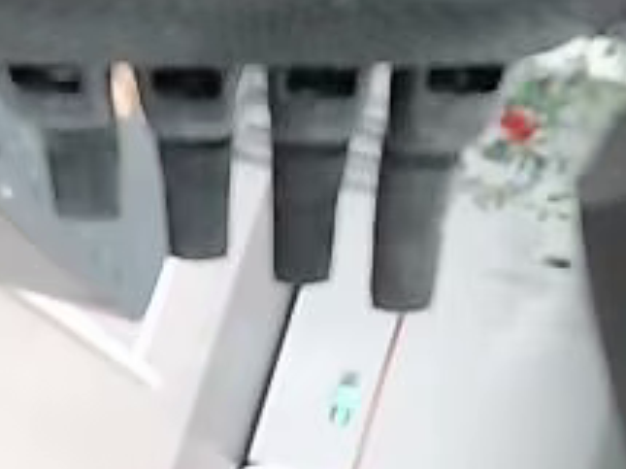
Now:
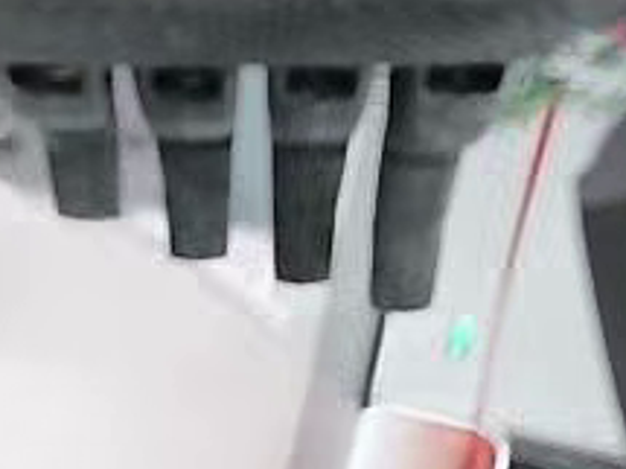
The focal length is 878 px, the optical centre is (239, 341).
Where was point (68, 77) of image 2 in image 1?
on the gripper
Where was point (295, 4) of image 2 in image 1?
on the gripper
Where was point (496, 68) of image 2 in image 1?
on the gripper
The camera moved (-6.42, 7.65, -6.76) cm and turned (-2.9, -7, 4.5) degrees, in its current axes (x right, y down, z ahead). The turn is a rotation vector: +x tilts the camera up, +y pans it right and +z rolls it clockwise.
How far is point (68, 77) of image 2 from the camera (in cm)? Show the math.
Match in image 1: it moves with the camera, so can't triangulate
Depth by eye ≈ 12.6 cm
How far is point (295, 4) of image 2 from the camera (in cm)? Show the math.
Match in image 1: it moves with the camera, so can't triangulate
Depth by eye ≈ 6.8 cm
